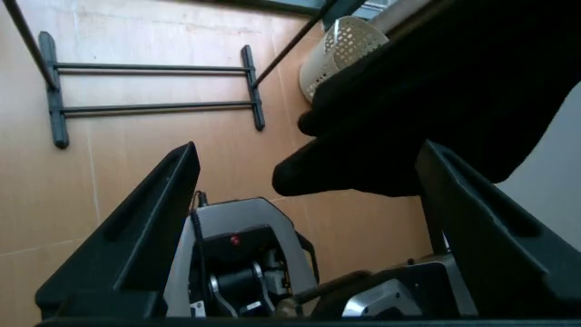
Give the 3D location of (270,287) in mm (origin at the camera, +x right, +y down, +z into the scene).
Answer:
(-65, 458, 1095)

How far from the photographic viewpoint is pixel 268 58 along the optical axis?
147.9 cm

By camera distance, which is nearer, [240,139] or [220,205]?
[220,205]

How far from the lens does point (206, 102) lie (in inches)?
49.72

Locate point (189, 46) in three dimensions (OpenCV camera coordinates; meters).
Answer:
(-0.428, -0.511, 1.286)

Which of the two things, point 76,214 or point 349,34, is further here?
point 349,34

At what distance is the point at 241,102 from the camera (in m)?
1.336

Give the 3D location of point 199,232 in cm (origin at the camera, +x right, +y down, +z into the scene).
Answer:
(-27.0, 21.1, 90.7)

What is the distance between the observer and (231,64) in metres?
1.372

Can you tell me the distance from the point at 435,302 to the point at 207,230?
0.673m

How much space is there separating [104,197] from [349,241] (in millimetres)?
1098

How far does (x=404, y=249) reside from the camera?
1.662 metres

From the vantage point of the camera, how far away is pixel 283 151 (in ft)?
4.654

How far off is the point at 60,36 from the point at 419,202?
1.908m

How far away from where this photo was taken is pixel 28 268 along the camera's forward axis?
2.968 feet

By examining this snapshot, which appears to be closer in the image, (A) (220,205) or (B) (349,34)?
(A) (220,205)

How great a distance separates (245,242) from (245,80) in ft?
2.535

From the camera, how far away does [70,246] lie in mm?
963

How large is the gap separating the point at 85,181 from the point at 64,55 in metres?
0.461

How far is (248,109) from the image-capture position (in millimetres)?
1367

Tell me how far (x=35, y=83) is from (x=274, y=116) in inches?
35.71
